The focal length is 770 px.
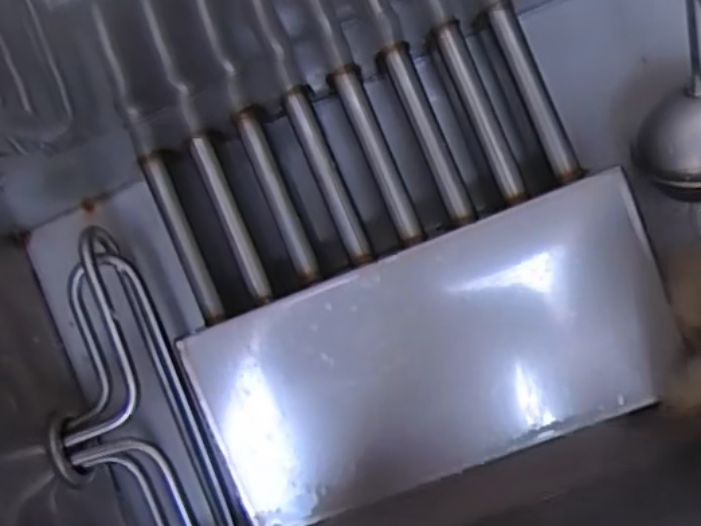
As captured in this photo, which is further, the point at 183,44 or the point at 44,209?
the point at 44,209

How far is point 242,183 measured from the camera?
59.3 centimetres

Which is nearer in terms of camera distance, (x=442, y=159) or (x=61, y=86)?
(x=442, y=159)

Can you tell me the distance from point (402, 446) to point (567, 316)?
0.153 m

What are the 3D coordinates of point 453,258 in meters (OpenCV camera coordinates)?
(0.073, -0.004, 0.555)

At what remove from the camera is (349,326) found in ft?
1.847

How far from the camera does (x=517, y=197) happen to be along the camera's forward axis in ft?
1.845

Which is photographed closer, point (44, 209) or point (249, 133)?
point (249, 133)

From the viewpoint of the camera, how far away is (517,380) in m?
0.566

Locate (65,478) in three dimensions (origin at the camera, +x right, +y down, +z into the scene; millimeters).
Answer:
(-227, 171, 612)

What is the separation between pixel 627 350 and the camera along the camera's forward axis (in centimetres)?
55.3

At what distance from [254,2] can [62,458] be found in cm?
38.4

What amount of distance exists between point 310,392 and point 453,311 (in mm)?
120

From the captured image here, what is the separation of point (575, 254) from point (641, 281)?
0.157 feet

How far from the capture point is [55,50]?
0.622 meters

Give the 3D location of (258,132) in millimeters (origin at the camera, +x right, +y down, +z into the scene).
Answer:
(-69, -99, 579)

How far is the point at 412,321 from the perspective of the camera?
56.3 centimetres

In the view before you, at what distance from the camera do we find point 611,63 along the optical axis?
0.633 m

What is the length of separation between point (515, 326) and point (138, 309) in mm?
303

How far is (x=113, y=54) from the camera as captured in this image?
0.581m

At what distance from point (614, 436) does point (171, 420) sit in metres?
0.368
